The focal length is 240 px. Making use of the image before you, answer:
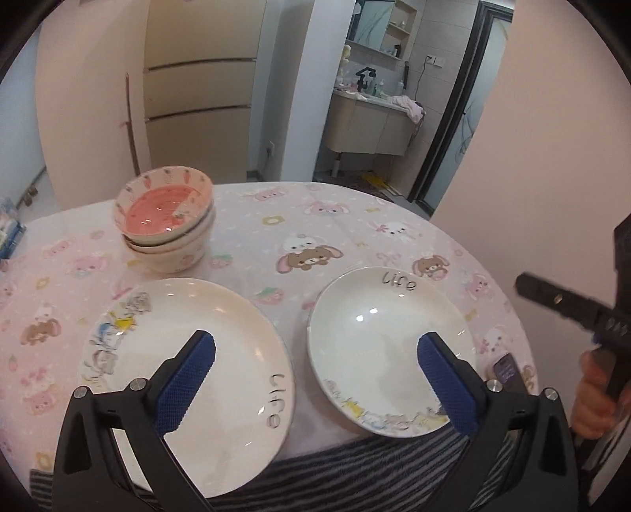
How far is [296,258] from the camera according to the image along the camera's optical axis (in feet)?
1.06

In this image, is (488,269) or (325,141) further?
(325,141)

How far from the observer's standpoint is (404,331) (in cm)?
27.2

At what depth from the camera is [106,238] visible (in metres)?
0.28

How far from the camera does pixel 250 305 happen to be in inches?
8.20

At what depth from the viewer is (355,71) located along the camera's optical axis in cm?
141.9

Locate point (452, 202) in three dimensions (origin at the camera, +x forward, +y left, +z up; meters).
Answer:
(0.551, -0.365, 0.160)

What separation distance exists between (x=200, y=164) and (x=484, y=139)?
3.892 ft

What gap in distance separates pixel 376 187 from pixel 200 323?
7.091 feet

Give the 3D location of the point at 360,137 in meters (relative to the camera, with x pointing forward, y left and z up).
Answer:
(1.468, -0.313, 0.851)

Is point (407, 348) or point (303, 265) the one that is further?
point (303, 265)

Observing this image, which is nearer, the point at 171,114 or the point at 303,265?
the point at 303,265

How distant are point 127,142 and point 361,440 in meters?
1.70

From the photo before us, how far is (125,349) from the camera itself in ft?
0.58

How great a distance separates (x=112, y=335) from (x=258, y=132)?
1.73 m

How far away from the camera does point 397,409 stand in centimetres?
19.5

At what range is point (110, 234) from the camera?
0.28 metres
